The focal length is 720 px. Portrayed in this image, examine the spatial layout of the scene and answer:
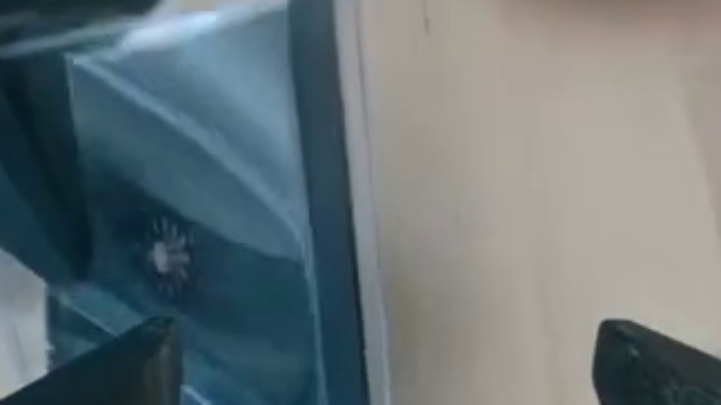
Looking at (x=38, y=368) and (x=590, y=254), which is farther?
(x=38, y=368)

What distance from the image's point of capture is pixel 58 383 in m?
0.081

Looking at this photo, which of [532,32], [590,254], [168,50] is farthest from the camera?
[532,32]

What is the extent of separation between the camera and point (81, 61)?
0.569 feet

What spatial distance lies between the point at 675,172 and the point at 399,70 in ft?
0.330

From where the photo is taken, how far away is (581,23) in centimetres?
23.8

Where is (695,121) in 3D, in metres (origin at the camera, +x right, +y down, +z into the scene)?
(0.093, -0.022, 0.207)

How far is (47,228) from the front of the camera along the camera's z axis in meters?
0.193

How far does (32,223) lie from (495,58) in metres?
0.154

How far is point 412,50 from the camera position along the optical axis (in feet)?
0.862

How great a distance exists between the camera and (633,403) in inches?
3.82

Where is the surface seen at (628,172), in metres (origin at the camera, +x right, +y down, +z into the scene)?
(0.075, -0.008, 0.208)

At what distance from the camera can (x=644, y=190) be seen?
0.204 metres

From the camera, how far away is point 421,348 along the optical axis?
0.209 m

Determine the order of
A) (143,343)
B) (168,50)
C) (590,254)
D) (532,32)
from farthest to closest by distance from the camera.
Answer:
(532,32) > (590,254) > (168,50) > (143,343)

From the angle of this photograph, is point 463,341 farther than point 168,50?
Yes

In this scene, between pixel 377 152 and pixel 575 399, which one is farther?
pixel 377 152

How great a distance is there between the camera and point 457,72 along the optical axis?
25.0 cm

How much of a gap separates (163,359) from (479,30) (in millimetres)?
190

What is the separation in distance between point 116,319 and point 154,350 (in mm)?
112

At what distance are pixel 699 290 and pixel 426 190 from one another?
0.085 meters

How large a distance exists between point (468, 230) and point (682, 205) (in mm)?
59

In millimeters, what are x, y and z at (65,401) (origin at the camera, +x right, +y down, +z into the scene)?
(-32, 22, 76)
